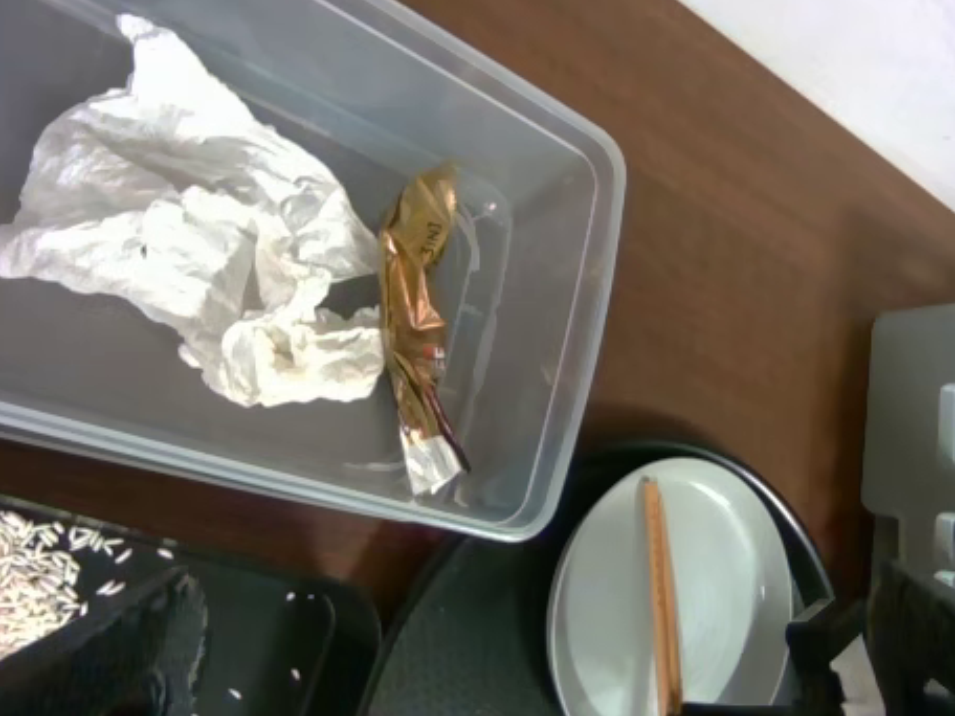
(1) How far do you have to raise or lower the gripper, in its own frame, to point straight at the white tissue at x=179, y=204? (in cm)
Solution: up 1
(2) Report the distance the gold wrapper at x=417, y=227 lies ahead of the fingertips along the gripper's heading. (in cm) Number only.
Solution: 25
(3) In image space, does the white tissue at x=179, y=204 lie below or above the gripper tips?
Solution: above
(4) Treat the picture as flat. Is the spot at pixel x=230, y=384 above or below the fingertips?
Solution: above
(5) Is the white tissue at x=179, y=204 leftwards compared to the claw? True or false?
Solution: true
